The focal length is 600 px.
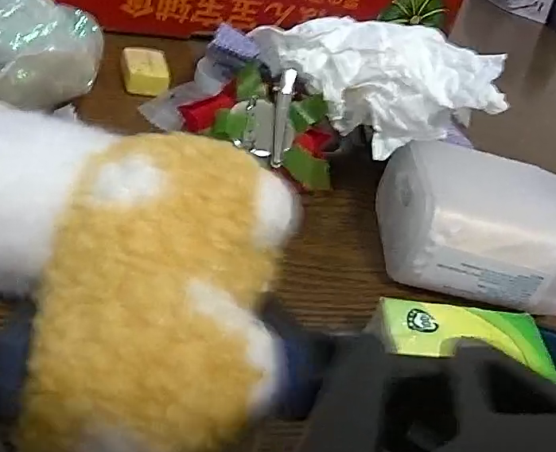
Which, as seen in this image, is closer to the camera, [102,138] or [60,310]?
[60,310]

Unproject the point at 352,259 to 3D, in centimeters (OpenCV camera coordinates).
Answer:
(2.9, 1.3, 23.2)

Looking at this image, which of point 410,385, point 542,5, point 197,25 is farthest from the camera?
point 542,5

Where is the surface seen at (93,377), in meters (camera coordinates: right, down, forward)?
(-0.033, 0.028, 0.102)

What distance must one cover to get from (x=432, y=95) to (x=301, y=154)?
0.184 feet

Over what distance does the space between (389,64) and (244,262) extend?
12.5 cm

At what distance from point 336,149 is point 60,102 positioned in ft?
0.399

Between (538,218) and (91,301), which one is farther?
(538,218)

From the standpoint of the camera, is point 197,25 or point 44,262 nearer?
point 44,262

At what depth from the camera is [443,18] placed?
15.52 inches

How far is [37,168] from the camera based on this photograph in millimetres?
140

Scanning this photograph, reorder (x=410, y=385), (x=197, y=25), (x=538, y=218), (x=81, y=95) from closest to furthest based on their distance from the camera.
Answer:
1. (x=410, y=385)
2. (x=538, y=218)
3. (x=81, y=95)
4. (x=197, y=25)

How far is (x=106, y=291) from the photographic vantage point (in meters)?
0.114

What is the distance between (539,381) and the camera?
9.0cm

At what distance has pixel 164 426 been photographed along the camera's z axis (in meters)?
0.102

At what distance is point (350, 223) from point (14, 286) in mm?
144

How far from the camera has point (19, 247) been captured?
5.42 inches

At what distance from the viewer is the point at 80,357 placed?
4.10 inches

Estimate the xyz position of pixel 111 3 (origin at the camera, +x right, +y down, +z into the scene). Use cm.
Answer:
(-9.4, -13.0, 32.0)

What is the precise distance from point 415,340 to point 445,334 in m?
0.011

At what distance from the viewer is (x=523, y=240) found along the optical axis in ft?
0.702

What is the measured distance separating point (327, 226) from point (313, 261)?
0.023 m

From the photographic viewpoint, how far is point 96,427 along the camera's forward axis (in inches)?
3.92
